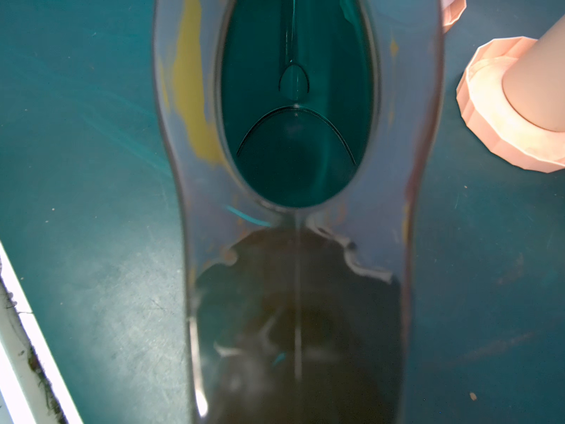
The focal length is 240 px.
Prompt: Figure out the depth difference between the spot at (524, 269) and the closer spot at (527, 408)
Answer in a sentence.
Response: The distance from the camera to the spot at (524, 269) exceeds that to the spot at (527, 408) by 1.1 inches.

Prompt: Figure out the depth difference between the spot at (481, 136) and the closer spot at (430, 351)
Answer in a sentence.
Response: The distance from the camera to the spot at (481, 136) exceeds that to the spot at (430, 351) by 2.1 inches.

Prompt: Camera distance of the spot at (505, 235)? Answer in a sentence.
Response: Judging by eye, the spot at (505, 235) is 8.2 inches from the camera.

Prompt: How much is the distance from the spot at (481, 136) to the spot at (527, 408)? Answer in a sentence.
Response: The spot at (527, 408) lies at a distance from the spot at (481, 136) of about 8.3 inches.

Prompt: Need depth of the spot at (516, 177) from the camera. Answer in a sentence.
Response: Along the camera's viewing axis, the spot at (516, 177) is 8.9 inches out.

Prompt: From the camera, how far is the spot at (165, 186)? Answer in a sentence.
Response: Seen from the camera, the spot at (165, 186) lies at a depth of 8.0 inches.

Prompt: How distant is the spot at (430, 351) from the spot at (516, 177)? Answer in a sentence.
Response: The segment joining the spot at (516, 177) and the spot at (430, 351) has a length of 7.1 inches.

Prompt: how far the spot at (165, 186) from the spot at (524, 269)
Answer in a sentence.
Response: distance from the spot at (165, 186) to the spot at (524, 269) is roughly 12.3 inches

